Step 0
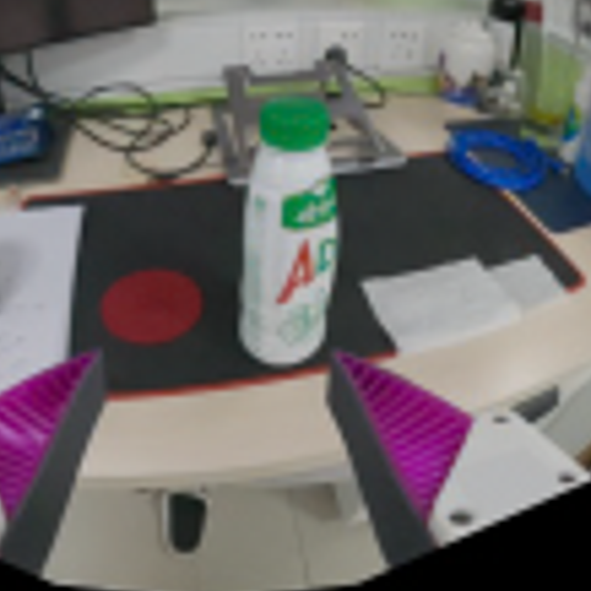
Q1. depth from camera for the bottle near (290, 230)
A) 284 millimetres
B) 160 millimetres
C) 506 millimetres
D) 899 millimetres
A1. A

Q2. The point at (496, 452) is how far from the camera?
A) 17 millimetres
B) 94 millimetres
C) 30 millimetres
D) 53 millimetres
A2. B

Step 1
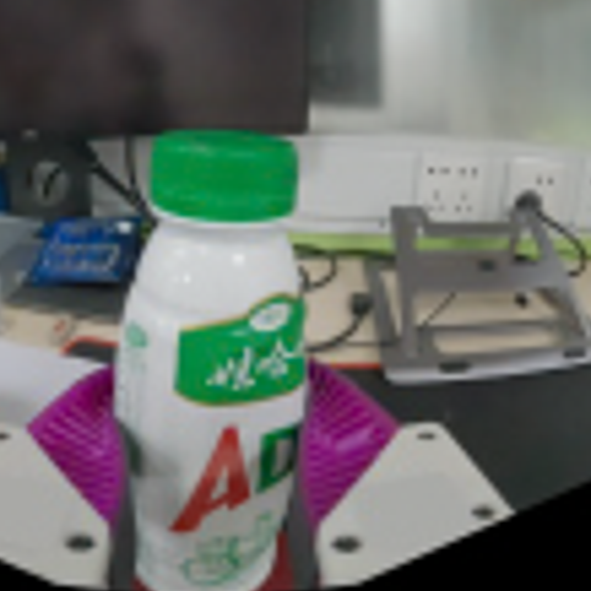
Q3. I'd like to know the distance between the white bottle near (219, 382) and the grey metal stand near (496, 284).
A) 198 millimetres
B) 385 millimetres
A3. B

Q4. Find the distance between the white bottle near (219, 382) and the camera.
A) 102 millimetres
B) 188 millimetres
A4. A

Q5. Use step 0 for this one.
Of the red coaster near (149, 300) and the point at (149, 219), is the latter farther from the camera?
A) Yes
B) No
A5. A

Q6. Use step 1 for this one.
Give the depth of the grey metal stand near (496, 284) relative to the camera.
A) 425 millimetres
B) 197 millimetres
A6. A

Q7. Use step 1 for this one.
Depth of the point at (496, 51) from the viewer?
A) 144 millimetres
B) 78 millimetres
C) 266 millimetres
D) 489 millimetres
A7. D

